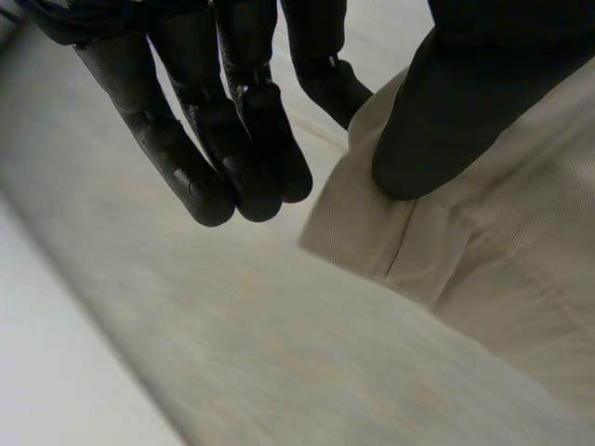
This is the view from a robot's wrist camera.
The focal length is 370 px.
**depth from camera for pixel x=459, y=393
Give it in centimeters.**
49.3 cm, roughly.

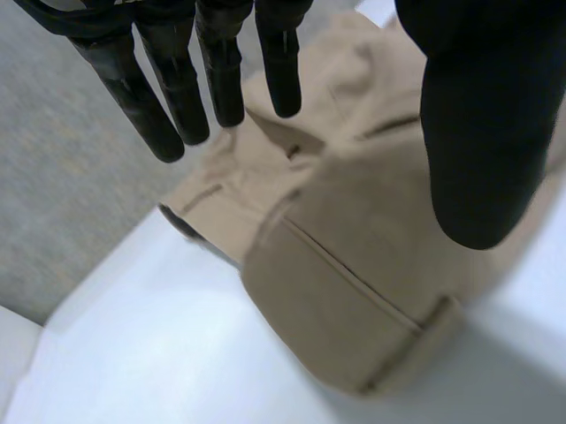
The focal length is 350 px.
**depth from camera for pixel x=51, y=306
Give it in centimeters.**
63.1 cm, roughly.

